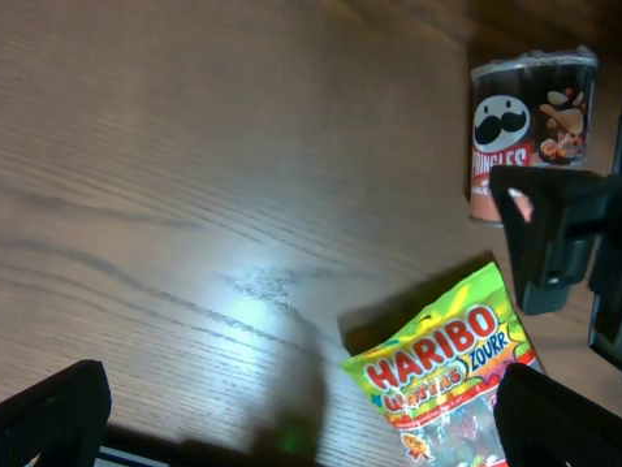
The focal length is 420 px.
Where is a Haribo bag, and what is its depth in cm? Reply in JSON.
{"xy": [430, 375], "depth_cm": 32.4}
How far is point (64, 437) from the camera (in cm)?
8.0
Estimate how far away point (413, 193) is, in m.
0.33
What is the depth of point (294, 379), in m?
0.36
